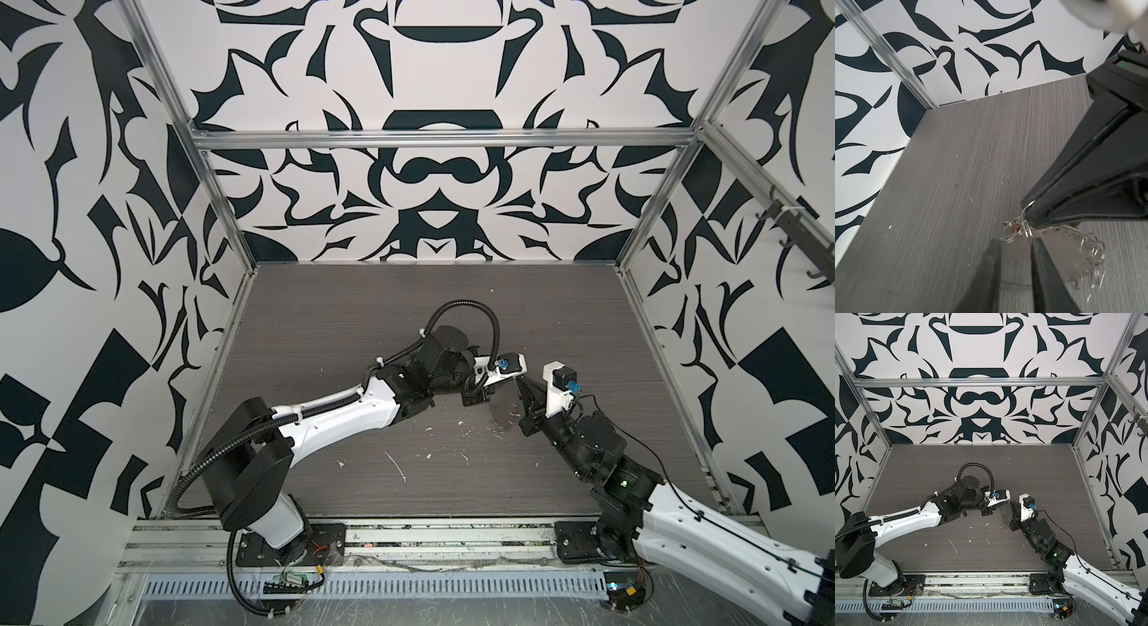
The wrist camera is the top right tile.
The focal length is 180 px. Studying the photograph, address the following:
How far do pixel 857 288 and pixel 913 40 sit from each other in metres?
0.618

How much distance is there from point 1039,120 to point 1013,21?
0.896 feet

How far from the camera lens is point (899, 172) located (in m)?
0.556

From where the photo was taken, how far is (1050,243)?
14.6 centimetres

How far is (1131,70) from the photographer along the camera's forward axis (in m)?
0.084

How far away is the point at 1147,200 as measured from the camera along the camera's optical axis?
82mm

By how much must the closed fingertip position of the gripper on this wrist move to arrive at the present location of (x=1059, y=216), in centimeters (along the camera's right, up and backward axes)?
(2.9, 1.4, -0.5)

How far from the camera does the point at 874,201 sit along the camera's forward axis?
1.730 feet

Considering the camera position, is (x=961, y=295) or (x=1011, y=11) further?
(x=1011, y=11)

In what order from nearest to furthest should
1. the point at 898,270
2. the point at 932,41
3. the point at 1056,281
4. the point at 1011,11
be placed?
1. the point at 1056,281
2. the point at 898,270
3. the point at 1011,11
4. the point at 932,41

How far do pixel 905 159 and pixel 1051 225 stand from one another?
567 mm

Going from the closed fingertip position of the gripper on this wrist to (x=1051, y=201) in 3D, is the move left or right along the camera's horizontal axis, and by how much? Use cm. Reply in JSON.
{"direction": "right", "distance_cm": 1.9}

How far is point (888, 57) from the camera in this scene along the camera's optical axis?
62.0 centimetres

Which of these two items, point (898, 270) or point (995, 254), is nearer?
point (995, 254)

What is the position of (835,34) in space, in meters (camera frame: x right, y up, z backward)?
(-0.413, 0.307, -0.518)

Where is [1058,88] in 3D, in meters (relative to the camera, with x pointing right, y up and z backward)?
(0.187, 0.176, -0.459)

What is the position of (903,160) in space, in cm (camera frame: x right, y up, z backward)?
(-26.7, -1.0, -58.5)

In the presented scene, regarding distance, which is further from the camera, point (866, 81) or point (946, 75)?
point (946, 75)

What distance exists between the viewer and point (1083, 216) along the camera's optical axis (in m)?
0.100

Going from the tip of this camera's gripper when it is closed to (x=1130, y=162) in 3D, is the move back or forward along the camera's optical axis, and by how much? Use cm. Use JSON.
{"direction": "back", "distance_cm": 3.2}

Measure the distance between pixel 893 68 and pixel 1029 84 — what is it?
1.550ft

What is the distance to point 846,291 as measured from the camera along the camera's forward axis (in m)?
0.396

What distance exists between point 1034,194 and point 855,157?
585 millimetres

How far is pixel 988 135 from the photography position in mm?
477

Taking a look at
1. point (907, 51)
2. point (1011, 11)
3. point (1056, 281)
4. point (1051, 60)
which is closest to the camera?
point (1056, 281)

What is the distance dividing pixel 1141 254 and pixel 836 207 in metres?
0.640

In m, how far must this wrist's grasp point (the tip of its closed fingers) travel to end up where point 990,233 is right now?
0.240
